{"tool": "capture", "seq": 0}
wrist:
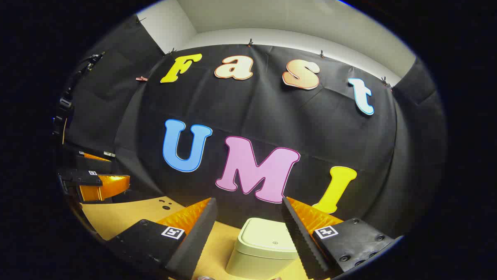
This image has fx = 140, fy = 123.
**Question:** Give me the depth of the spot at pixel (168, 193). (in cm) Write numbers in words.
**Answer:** Seventy-three centimetres.

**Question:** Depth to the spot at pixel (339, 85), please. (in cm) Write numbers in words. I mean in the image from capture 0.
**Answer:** Fifty-four centimetres.

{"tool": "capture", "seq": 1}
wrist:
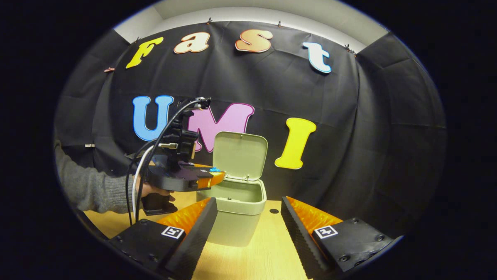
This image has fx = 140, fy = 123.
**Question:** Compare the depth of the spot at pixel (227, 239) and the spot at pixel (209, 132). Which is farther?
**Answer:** The spot at pixel (209, 132).

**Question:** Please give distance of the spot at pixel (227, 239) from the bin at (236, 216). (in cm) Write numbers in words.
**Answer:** Fifteen centimetres.

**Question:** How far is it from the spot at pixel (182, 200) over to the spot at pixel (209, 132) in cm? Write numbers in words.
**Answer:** Forty-seven centimetres.

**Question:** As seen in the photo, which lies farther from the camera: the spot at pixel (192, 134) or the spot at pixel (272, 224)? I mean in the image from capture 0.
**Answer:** The spot at pixel (192, 134).

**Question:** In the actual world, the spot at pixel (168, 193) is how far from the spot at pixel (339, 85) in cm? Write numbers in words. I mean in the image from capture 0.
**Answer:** One hundred thirty centimetres.

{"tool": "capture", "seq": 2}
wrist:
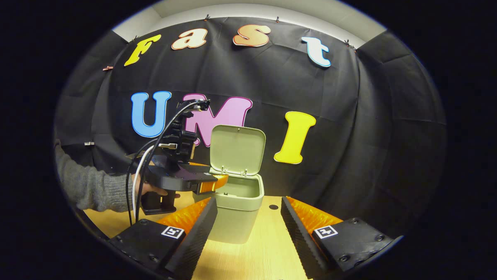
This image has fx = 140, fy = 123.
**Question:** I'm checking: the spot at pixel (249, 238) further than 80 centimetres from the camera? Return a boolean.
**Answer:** False

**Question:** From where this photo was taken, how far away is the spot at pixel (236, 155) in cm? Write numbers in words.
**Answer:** Forty-eight centimetres.

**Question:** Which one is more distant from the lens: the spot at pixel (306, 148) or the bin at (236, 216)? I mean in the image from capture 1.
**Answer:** The spot at pixel (306, 148).

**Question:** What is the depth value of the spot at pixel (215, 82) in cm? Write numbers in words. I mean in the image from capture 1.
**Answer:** Fifty-nine centimetres.

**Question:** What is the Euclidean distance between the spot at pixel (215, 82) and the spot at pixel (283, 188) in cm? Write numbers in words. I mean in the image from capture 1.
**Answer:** Seventy-six centimetres.

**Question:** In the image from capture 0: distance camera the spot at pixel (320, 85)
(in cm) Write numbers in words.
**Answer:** Fifty-six centimetres.

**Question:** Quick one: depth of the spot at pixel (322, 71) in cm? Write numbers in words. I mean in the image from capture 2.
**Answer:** Fifty-four centimetres.

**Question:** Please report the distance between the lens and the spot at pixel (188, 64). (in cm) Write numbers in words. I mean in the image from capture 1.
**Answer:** Fifty-six centimetres.

